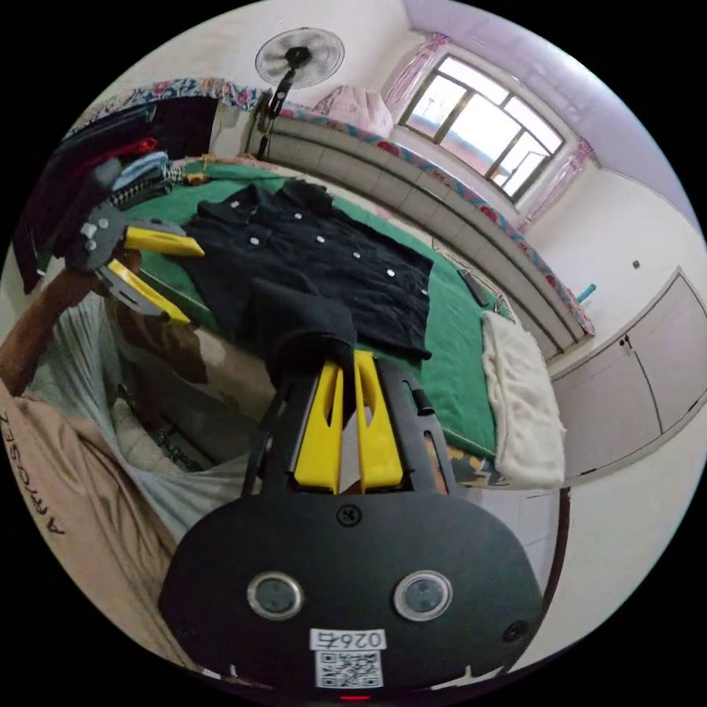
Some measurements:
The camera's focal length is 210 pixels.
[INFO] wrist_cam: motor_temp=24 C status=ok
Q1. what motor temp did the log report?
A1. The log reported a motor temp of 24 C.

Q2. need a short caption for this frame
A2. Gripper holding a black button-up garment

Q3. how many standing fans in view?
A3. Just one

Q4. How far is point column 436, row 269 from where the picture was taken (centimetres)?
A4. 83.3 centimetres

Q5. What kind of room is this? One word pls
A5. Bedroom

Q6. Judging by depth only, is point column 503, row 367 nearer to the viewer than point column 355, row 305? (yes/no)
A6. no

